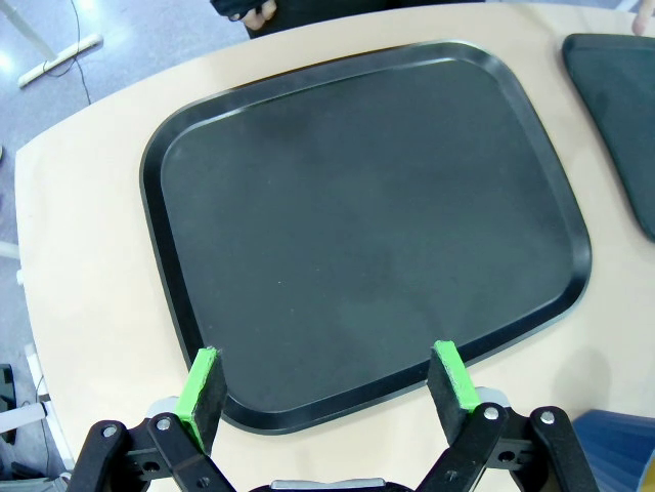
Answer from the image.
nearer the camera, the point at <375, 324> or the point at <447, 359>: the point at <447, 359>
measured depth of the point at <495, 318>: 27 centimetres
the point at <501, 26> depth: 32 centimetres
